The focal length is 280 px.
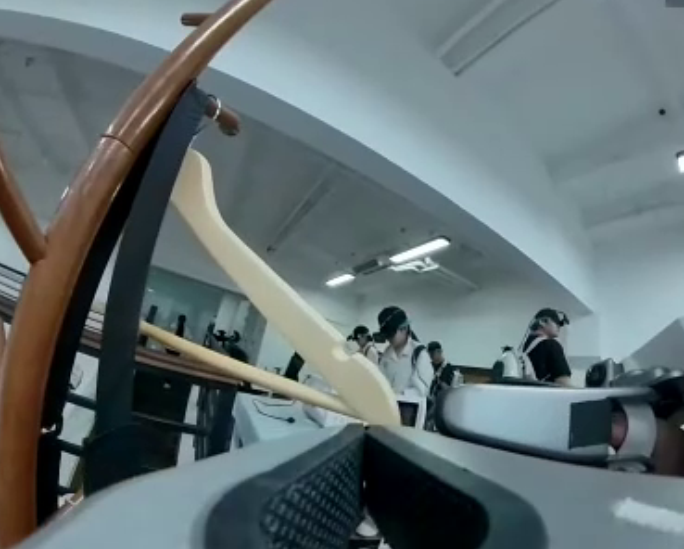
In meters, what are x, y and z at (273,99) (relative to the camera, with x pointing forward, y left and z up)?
(1.176, 0.321, 0.811)

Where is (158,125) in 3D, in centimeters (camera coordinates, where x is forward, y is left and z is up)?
(18.5, 14.2, 11.7)

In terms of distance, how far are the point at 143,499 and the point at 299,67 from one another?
1.682 metres

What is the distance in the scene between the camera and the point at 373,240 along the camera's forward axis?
180.54 inches

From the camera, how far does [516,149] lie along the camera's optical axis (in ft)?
7.025

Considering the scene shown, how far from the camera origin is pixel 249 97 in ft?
3.869

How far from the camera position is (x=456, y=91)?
6.206ft

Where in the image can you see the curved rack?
(88, 232)

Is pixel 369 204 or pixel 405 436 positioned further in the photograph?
pixel 369 204

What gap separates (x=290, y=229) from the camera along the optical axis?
474.7 cm

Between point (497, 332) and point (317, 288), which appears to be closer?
point (497, 332)

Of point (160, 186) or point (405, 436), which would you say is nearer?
point (405, 436)

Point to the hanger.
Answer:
[266,277]

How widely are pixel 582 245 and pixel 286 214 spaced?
420.6 centimetres

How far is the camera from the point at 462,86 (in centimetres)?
193.8

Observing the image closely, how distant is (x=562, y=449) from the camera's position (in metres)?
0.081

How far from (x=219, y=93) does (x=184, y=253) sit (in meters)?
4.758

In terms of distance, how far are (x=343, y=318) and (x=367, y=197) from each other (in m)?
2.729

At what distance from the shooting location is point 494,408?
0.094 metres
